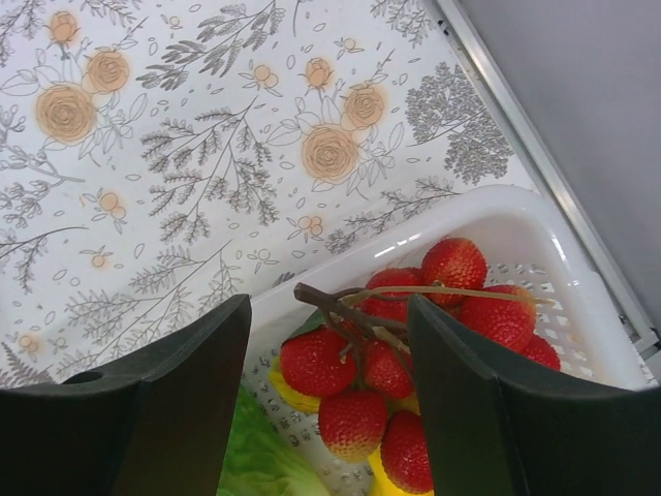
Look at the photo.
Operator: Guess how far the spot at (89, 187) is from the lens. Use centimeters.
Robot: About 27.8 centimeters
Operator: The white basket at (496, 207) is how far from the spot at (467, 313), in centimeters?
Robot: About 5.5 centimeters
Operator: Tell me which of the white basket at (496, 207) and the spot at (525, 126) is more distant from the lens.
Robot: The spot at (525, 126)
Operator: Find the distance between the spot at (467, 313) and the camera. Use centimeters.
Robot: About 20.5 centimeters
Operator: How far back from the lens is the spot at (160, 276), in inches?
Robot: About 11.3 inches
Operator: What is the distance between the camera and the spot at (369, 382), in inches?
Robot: About 8.5 inches
